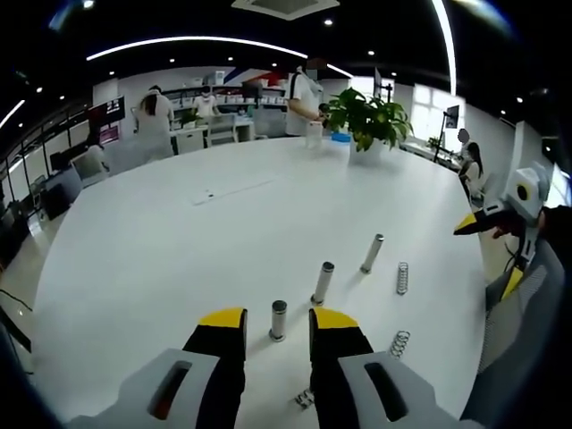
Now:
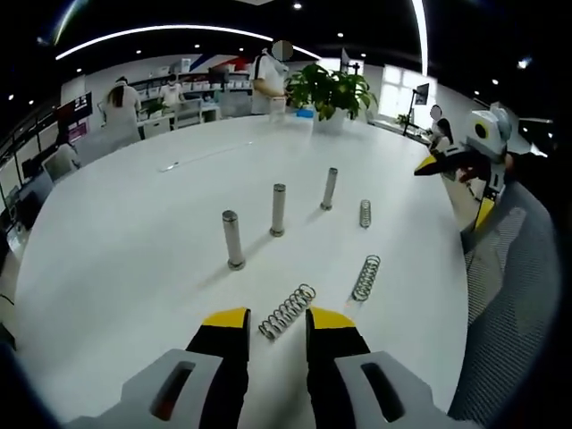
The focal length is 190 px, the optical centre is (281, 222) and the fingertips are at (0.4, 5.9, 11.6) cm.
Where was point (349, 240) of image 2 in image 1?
[385, 311]
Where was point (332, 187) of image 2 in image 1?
[375, 253]
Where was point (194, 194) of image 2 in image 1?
[231, 240]
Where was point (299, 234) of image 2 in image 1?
[339, 303]
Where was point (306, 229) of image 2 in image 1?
[346, 296]
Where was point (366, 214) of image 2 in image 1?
[404, 278]
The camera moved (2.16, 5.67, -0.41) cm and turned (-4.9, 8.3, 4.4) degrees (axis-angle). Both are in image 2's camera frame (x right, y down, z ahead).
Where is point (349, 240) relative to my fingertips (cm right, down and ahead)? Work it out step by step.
Match in image 1: (385, 311)
Lens distortion: too large to triangulate
Depth: about 20.9 cm
Right of the camera: about 7.9 cm
Down from the camera: about 2.1 cm
From the fingertips = (right, down, depth) - fingertips = (7.9, 2.1, 20.9) - (0.4, 5.9, 11.6) = (7.5, -3.8, 9.3) cm
Would the fingertips close on that exact spot? no
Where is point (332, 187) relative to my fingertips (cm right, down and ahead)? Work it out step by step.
Match in image 1: (375, 253)
Lens distortion: too large to triangulate
Depth: about 23.9 cm
Right of the camera: about 6.7 cm
Down from the camera: about -4.6 cm
From the fingertips = (right, down, depth) - fingertips = (6.7, -4.6, 23.9) - (0.4, 5.9, 11.6) = (6.3, -10.5, 12.3) cm
Would the fingertips close on that exact spot? no
